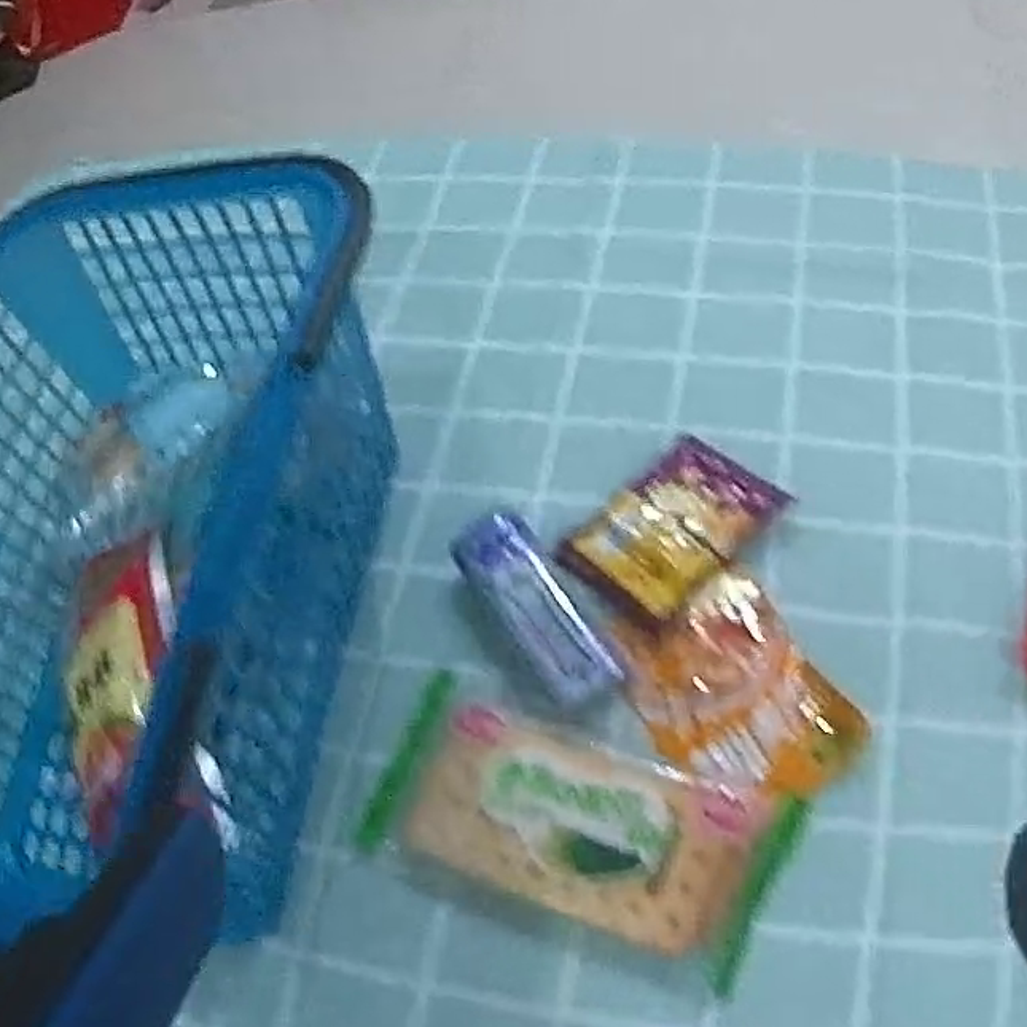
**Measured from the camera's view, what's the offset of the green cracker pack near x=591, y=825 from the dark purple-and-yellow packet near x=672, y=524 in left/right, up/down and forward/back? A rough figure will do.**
left 3 centimeters / down 9 centimeters / back 5 centimeters

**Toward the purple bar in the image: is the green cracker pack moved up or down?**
up

